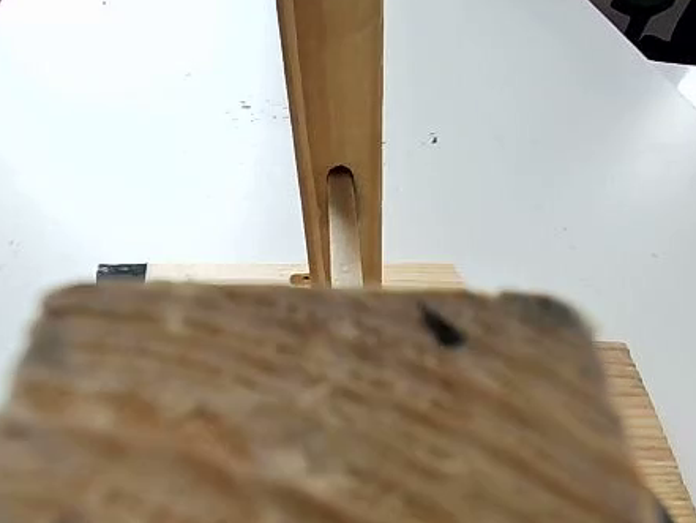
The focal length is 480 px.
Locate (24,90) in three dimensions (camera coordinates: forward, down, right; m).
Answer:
(0.423, -0.137, -0.263)

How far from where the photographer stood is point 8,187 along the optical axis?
34.8 cm

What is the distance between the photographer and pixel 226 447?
0.050 m

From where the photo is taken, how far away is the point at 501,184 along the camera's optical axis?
0.421 metres

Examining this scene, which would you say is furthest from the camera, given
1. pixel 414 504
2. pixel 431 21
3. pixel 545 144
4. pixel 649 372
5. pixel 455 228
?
pixel 431 21

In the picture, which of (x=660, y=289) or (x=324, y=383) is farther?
(x=660, y=289)

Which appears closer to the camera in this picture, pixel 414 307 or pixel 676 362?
pixel 414 307

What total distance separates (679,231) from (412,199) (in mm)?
231

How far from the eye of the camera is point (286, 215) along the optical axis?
0.364 meters

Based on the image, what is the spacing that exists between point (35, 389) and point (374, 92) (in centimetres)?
8.1

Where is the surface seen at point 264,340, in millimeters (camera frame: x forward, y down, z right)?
(56, 9, -10)

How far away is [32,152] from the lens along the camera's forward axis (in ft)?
1.229

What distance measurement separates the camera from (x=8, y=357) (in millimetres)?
262

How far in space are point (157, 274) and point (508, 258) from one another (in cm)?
24.7

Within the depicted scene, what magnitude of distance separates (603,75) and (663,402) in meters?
0.424

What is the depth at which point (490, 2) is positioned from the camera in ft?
2.205

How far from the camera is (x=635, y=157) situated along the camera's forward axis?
0.473 meters
